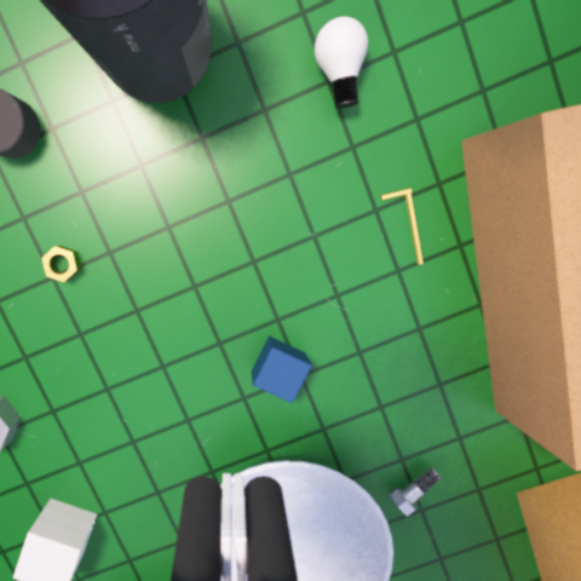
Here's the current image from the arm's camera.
Question: How should I move — left/right, up/down — so the gripper aims at the hex key located at (410, 218)?
Answer: Right: 110 mm, then up: 63 mm.

Question: How much more forward travel do the fingers need to be level with the bulb located at (341, 57)?
Answer: Roughly 156 mm.

Question: How far should the fingers shift up or down, in the wrist frame, to be in line with the bulb located at (341, 57)?
Answer: Up: 149 mm.

